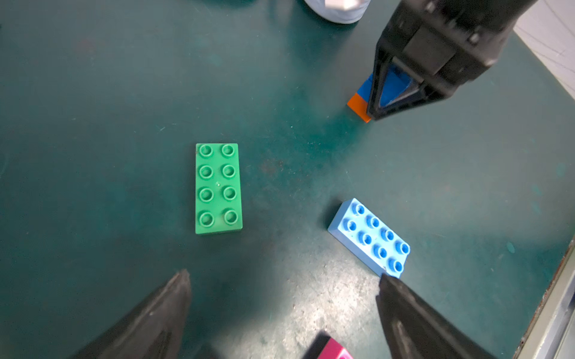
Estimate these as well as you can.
Comparing how far the spot at [302, 306] and the spot at [499, 103] are from the camera, the farther is the spot at [499, 103].
From the viewpoint of this photo, the spot at [144, 262] is 13.6 cm away.
The estimated depth of the spot at [519, 327] from the camera is 19.8 cm.
